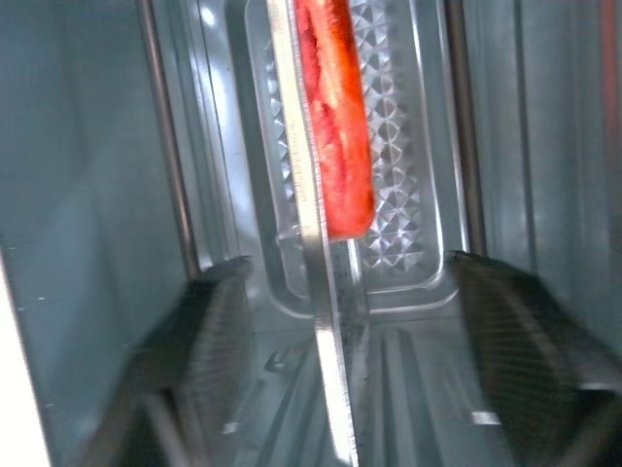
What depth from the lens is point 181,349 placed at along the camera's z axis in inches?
2.51

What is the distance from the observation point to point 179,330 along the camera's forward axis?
68 mm

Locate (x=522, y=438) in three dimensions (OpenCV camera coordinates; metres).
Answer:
(0.039, 0.037, 0.068)

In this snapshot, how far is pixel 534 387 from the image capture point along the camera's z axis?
64 millimetres

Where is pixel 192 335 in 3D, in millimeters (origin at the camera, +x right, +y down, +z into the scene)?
(-19, 18, 66)

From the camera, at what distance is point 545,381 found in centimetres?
6.1

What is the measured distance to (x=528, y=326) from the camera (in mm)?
65

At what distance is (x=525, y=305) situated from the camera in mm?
68

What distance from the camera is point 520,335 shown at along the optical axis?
6.7 centimetres

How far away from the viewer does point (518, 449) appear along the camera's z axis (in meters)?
0.069

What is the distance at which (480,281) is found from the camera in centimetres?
8.1

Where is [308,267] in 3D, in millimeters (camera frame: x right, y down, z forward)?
(1, 6, 73)

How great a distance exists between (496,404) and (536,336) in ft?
0.068
